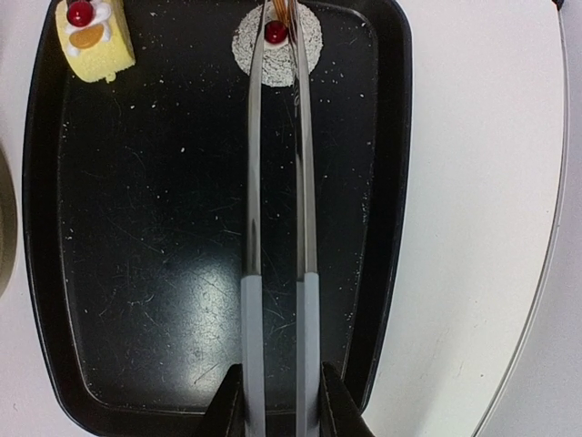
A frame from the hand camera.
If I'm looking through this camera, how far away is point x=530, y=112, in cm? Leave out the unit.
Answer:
23.5
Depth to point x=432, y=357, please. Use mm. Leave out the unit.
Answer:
248
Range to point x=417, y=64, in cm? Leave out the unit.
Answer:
20.5
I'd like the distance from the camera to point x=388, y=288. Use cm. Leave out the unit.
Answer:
19.8
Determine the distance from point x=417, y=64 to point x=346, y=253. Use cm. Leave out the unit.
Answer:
15.5
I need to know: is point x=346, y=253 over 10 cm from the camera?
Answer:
Yes.
